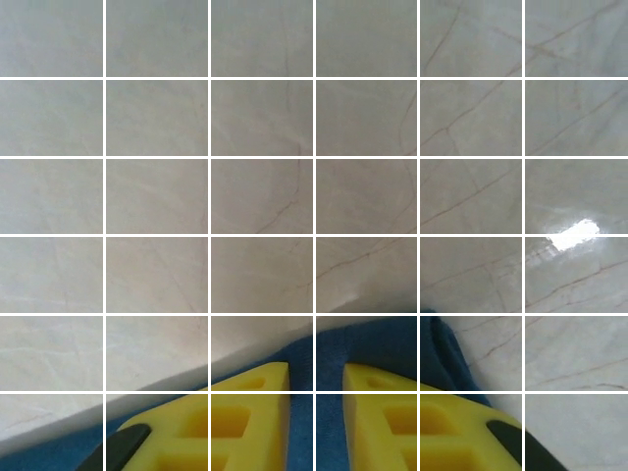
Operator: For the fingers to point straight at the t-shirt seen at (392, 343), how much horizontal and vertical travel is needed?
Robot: 17 mm to the right; 13 mm up
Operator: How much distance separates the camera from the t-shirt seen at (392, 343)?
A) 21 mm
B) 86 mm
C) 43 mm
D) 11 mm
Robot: B) 86 mm
